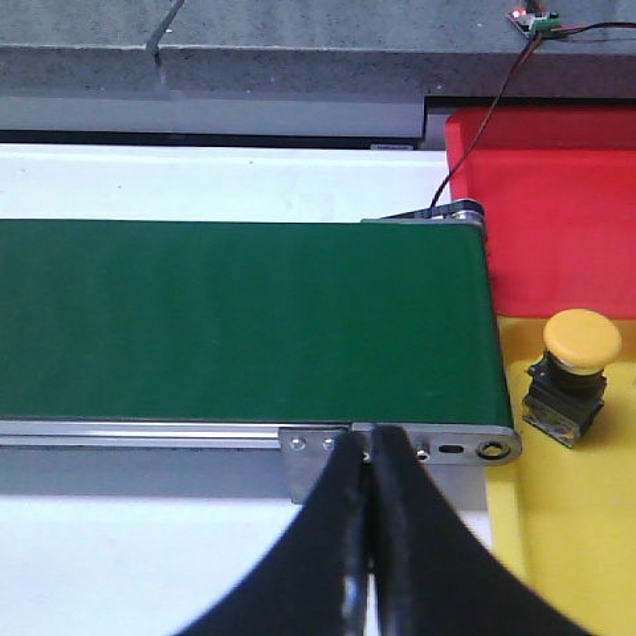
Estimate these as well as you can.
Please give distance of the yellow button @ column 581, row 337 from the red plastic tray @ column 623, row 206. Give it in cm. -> 24.5
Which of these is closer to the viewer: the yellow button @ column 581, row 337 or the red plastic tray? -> yellow button
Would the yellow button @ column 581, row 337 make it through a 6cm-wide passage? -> Yes.
